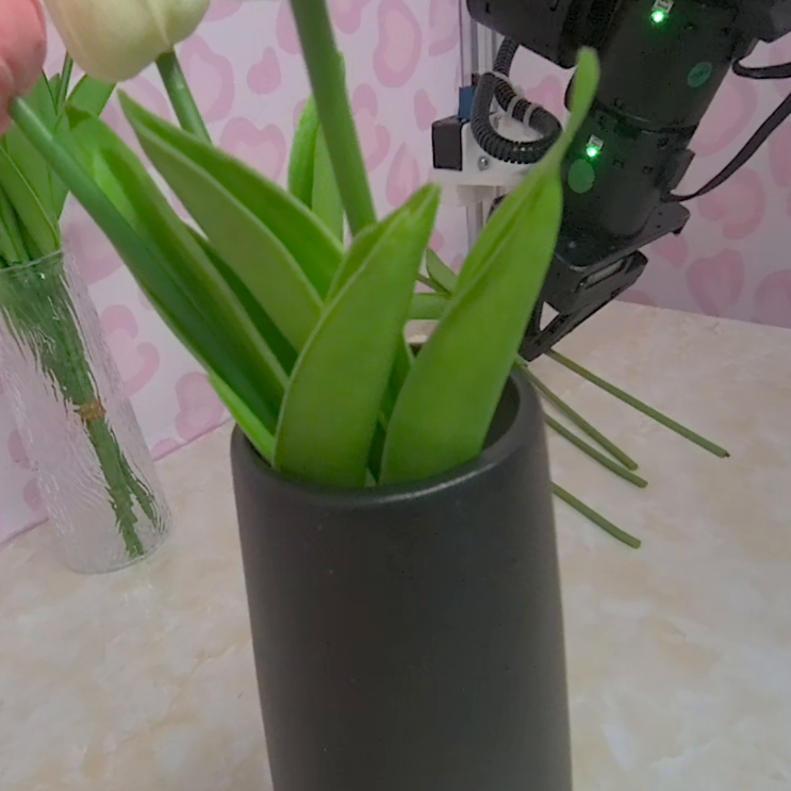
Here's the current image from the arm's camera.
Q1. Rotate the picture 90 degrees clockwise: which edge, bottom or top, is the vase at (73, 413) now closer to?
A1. top

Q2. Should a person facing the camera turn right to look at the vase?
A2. yes

